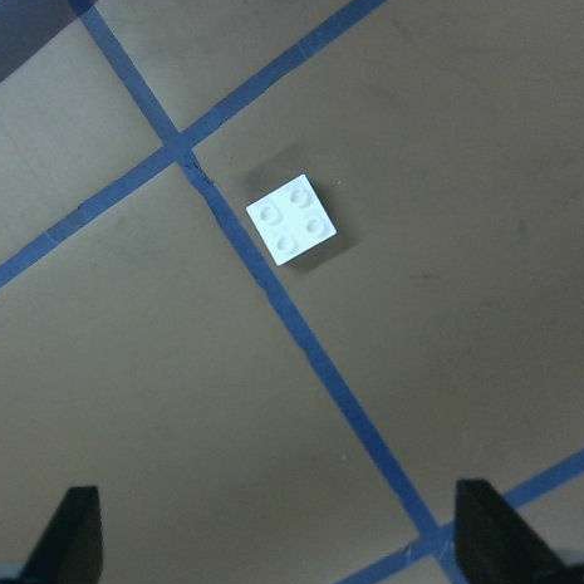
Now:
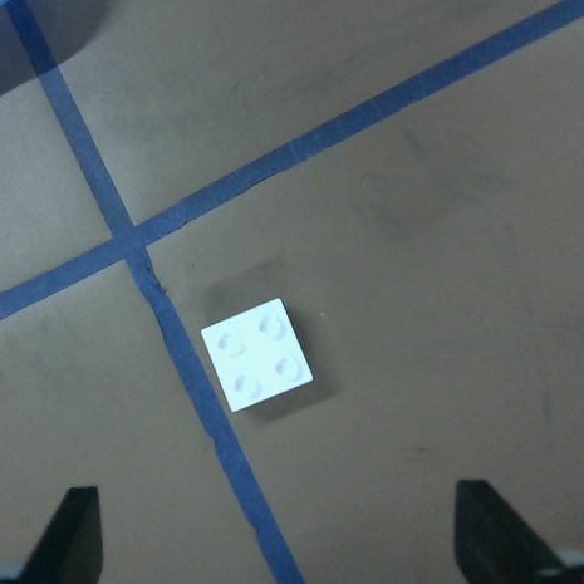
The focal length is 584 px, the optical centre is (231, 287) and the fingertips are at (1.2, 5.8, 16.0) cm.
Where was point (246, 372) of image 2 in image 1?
[285, 234]
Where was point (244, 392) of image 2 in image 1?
[285, 249]
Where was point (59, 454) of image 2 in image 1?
[150, 317]
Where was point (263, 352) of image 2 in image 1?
[295, 217]
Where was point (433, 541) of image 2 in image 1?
[442, 342]
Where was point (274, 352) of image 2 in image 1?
[304, 216]
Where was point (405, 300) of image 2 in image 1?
[403, 161]
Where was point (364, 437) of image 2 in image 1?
[381, 272]
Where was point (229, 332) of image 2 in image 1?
[267, 205]
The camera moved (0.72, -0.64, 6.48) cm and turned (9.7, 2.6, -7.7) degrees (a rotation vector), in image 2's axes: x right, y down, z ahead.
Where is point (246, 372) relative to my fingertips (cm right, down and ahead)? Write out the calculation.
Same point in image 1: (285, 234)
Lens distortion: small
Corrected for the turn = (285, 234) rotated by (-9.7, -2.6, 7.7) degrees = (258, 339)
Disparity in y = 339 - 372 = -33 px
Pixels from centre = 339 - 287 = 52 px
Depth = (focal length · move down - pixels from centre · move ahead) / disparity = (584 · (-0.64) - 52 · 6.48) / (-33) = (-373.76 - 336.96) / (-33) = -710.72 / (-33) = 21.5 cm
Right of the camera = (x - centre x) · depth / focal length = (246 - 231) · 21.5 / 584 = 0.6 cm
Down from the camera = (y - centre y) · depth / focal length = (372 - 287) · 21.5 / 584 = 3.1 cm
From the fingertips = (right, down, depth) - fingertips = (0.6, 3.1, 21.5) - (1.2, 5.8, 16.0) = (-0.6, -2.7, 5.5) cm
Between the fingers? no
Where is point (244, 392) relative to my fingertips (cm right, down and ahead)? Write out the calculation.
Same point in image 1: (285, 249)
Lens distortion: small
Corrected for the turn = (285, 249) rotated by (-9.7, -2.6, 7.7) degrees = (257, 354)
Disparity in y = 354 - 392 = -38 px
Pixels from centre = 354 - 287 = 67 px
Depth = (focal length · move down - pixels from centre · move ahead) / disparity = (584 · (-0.64) - 67 · 6.48) / (-38) = (-373.76 - 434.16) / (-38) = -807.92 / (-38) = 21.3 cm
Right of the camera = (x - centre x) · depth / focal length = (244 - 231) · 21.3 / 584 = 0.5 cm
Down from the camera = (y - centre y) · depth / focal length = (392 - 287) · 21.3 / 584 = 3.8 cm
From the fingertips = (right, down, depth) - fingertips = (0.5, 3.8, 21.3) - (1.2, 5.8, 16.0) = (-0.7, -2.0, 5.3) cm
Between the fingers? no
